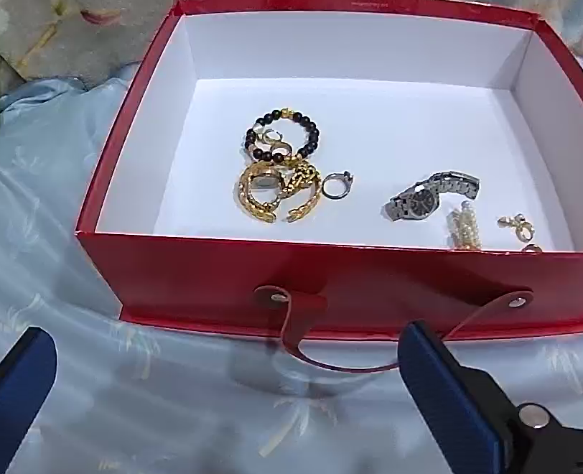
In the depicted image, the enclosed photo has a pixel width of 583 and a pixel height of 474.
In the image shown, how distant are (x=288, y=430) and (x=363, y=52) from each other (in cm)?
31.0

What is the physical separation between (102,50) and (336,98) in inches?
9.41

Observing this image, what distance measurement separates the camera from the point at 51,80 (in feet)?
1.33

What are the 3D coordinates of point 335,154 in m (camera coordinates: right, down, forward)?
(0.035, -0.063, 0.335)

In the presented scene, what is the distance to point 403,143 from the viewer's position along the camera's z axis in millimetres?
343

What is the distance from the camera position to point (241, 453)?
0.670ft

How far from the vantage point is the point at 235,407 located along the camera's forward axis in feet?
0.73

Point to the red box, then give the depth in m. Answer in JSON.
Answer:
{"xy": [366, 282], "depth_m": 0.208}

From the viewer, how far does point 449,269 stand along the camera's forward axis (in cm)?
19.9

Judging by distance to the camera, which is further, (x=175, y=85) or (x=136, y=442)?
(x=175, y=85)

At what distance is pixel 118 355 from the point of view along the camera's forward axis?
0.779 feet

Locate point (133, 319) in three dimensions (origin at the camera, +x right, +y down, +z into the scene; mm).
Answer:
(-94, 52, 253)

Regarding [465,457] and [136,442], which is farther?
[136,442]

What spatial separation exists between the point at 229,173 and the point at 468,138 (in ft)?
0.66

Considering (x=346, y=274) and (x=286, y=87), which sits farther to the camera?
(x=286, y=87)

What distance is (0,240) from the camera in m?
0.29

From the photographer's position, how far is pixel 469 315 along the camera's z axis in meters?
0.23

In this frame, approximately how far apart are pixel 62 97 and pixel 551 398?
0.50 m
